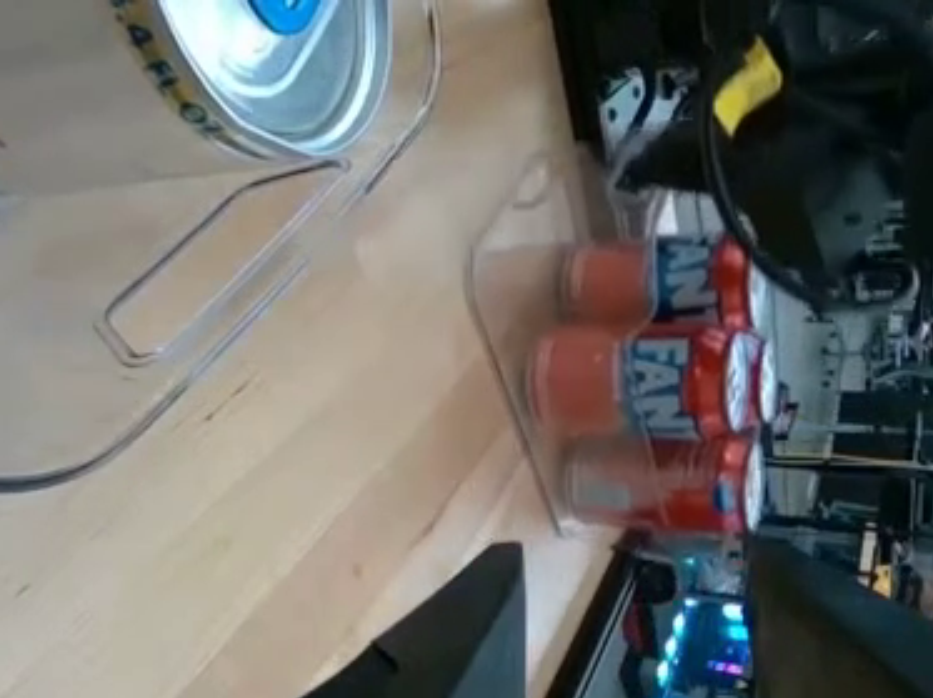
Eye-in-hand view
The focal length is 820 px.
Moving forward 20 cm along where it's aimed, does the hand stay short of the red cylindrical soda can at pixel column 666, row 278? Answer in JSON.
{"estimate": true}
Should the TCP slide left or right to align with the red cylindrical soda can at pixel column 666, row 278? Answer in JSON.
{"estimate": "right"}
